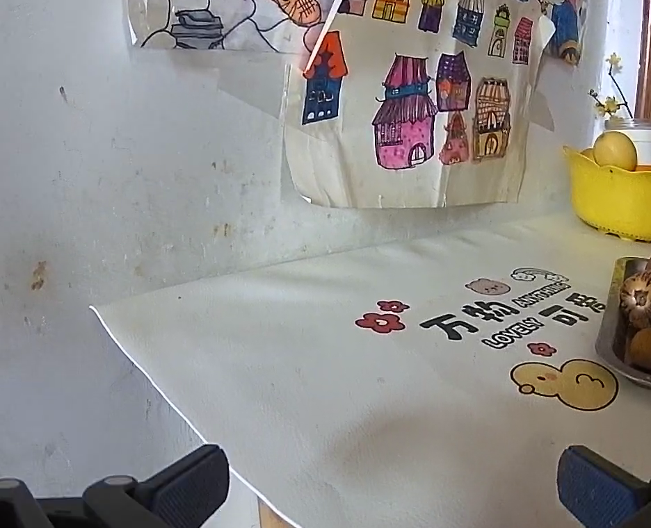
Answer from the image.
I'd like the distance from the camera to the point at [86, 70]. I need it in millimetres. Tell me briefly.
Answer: Roughly 306 mm.
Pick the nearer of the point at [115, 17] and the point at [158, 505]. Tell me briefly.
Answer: The nearer one is the point at [158, 505].
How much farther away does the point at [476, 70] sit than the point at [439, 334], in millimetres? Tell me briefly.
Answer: 206 mm, approximately.
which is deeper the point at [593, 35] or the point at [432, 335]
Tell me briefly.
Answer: The point at [593, 35], it's more distant.
